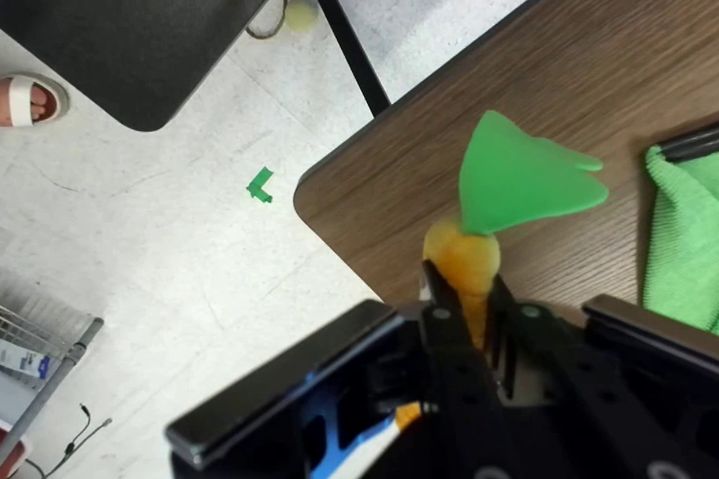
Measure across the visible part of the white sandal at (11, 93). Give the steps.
True span ≈ 9.3 cm
Edges: (11, 124), (12, 74)
Span in the image = sqrt((12 - 11)^2 + (124 - 74)^2) = 50 px
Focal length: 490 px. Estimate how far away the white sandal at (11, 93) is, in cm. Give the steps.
Distance from the camera = focal length * true span / span in the image = 490 * 9.3 / 50 = 91.1 cm
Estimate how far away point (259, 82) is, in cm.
98.6
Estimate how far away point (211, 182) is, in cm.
111.0
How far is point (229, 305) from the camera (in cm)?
129.9
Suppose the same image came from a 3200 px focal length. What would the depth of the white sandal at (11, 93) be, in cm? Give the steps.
Distance from the camera = focal length * true span / span in the image = 3200 * 9.3 / 50 = 595.2 cm
